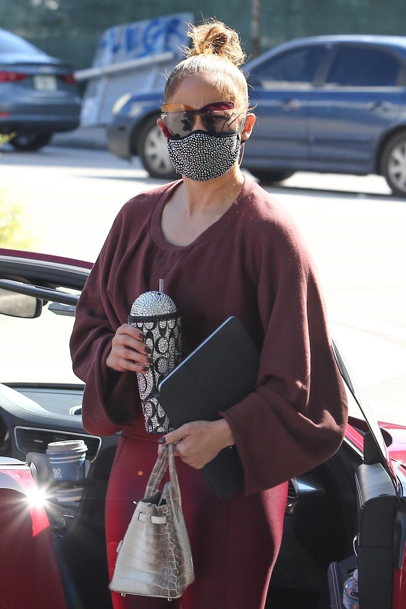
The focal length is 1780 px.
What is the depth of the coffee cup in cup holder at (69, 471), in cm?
512.9
